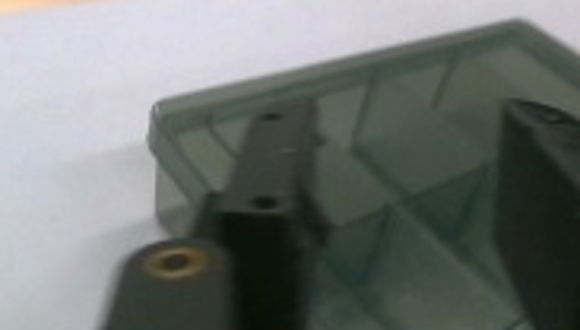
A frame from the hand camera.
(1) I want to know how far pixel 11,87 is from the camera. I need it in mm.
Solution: Approximately 289 mm.
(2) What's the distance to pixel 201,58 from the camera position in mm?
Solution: The depth is 331 mm.
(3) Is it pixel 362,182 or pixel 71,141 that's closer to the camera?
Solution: Pretty sure it's pixel 362,182.
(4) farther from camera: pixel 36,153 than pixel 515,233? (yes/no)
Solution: yes
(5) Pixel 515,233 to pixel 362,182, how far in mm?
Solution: Approximately 119 mm.
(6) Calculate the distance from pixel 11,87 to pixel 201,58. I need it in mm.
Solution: Estimated: 85 mm.
